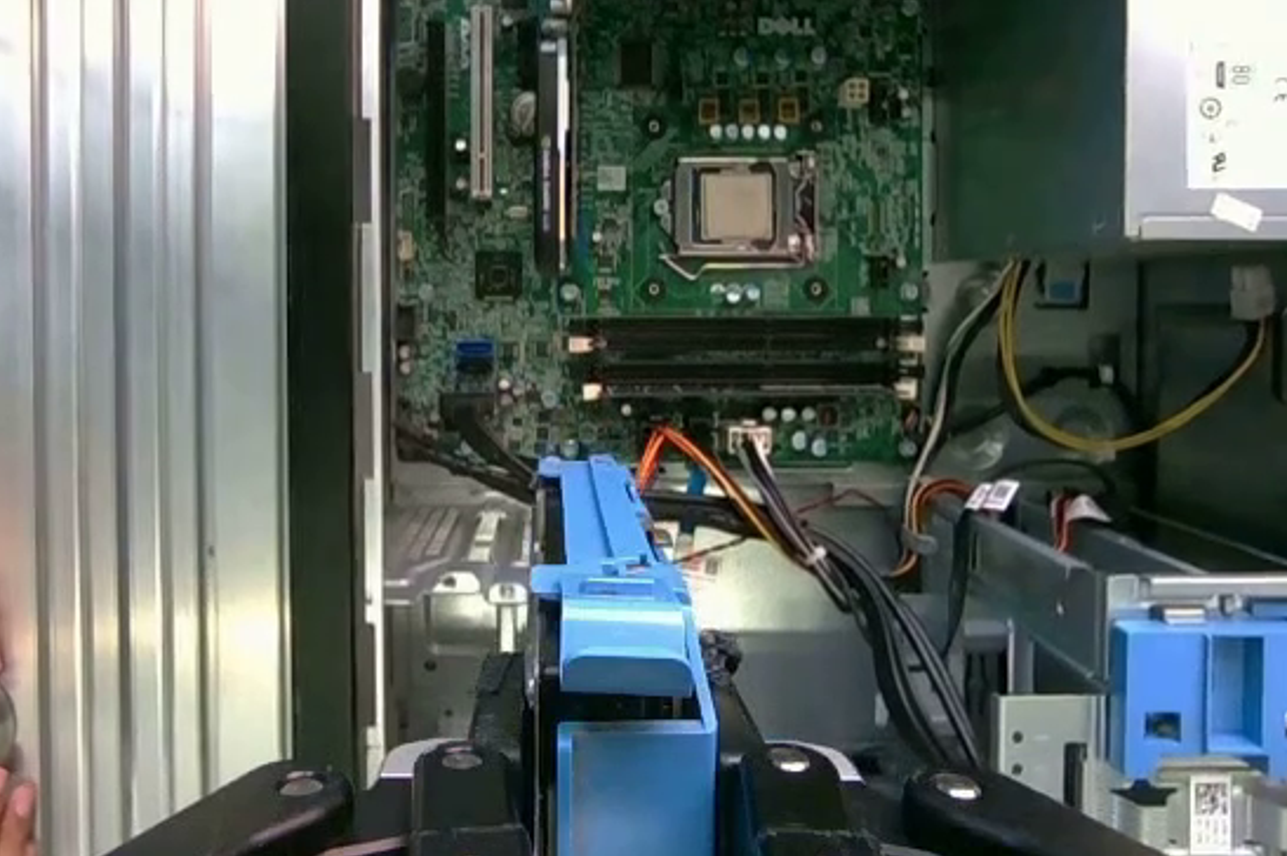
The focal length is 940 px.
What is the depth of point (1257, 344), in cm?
35.5
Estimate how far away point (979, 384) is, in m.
0.439
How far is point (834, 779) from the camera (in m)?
0.107
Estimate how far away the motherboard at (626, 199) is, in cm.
43.2
